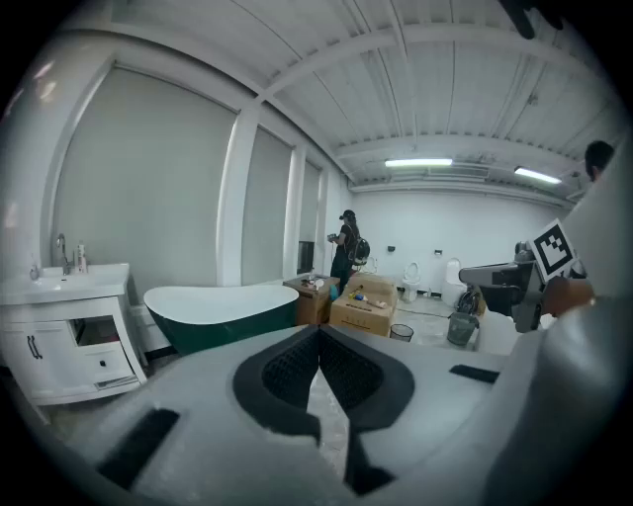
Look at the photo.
- Looking at this photo, what's the depth of the person at [346, 249]?
- approx. 2.35m
- Which sits closer to the camera, point [328, 296] or the bathtub at [220, 308], in this frame?
- the bathtub at [220, 308]
- Find the depth of point [314, 133].
- approx. 1.97m
- For point [388, 204] and point [298, 178], which is farther from the camera?
- point [388, 204]
- Which is the more faraway one, point [341, 317] or point [389, 255]?
- point [389, 255]
- Work out how far point [446, 188] is from the camera's viewpoint.
- approx. 2.55m
